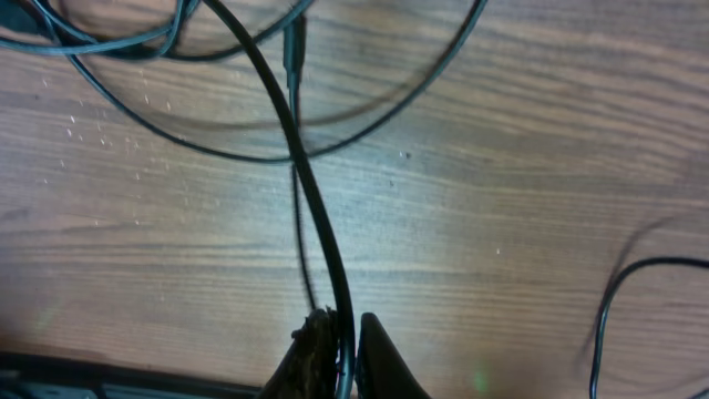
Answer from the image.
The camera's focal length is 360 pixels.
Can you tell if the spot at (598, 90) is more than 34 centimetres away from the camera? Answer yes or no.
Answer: No
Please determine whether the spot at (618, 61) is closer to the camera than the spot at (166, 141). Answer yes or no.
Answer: Yes
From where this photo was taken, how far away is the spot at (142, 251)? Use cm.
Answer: 27.9 centimetres
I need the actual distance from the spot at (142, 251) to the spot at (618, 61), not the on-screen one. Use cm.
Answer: 33.1 centimetres
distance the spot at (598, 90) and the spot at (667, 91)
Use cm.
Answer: 3.3 centimetres
